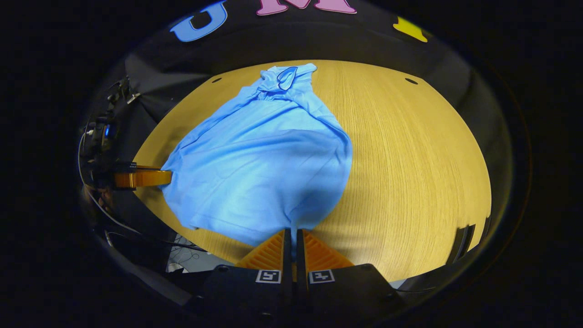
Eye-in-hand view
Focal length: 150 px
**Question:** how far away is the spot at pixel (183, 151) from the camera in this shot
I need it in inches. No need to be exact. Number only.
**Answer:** 9

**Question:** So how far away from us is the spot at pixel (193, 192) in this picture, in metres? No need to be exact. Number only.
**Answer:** 0.17

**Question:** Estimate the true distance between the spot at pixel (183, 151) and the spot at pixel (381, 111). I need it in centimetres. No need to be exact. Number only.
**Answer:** 39

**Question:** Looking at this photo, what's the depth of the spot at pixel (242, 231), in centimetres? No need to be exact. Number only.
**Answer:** 14

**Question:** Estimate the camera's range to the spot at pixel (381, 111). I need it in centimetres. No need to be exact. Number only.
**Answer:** 22

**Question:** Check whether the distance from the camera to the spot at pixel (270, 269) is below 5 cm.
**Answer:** nope

